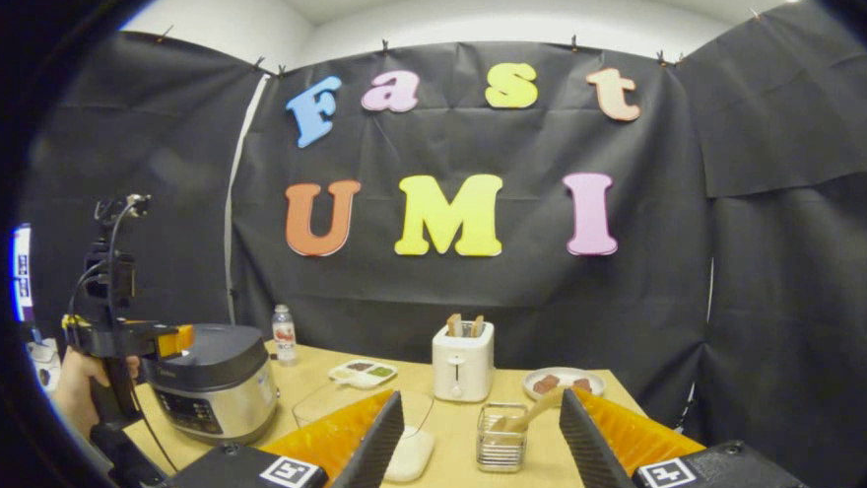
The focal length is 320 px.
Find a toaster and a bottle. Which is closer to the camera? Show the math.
Toaster: at (461, 352), depth ≈ 63.8 cm
Bottle: at (282, 320), depth ≈ 72.3 cm
Comparison: 63.8 < 72.3
Answer: toaster
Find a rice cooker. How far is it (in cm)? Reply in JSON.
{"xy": [221, 370], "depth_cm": 31.7}
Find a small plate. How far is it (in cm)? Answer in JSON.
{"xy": [562, 372], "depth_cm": 79.3}
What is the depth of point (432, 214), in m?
0.998
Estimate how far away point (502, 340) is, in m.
0.955
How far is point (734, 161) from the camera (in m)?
0.729
